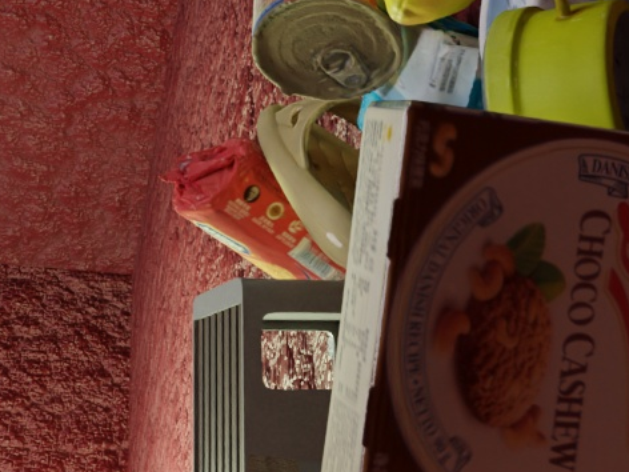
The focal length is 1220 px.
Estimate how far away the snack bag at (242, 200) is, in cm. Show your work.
Edge pixels: (226, 141), (322, 280)
Real span ≈ 12.8 cm
Span in the image = √((322 − 226)² + (280 − 141)²) = 169 px
Distance from the camera = focal length × real span / span in the image = 1220 × 12.8 / 169 = 92.4 cm
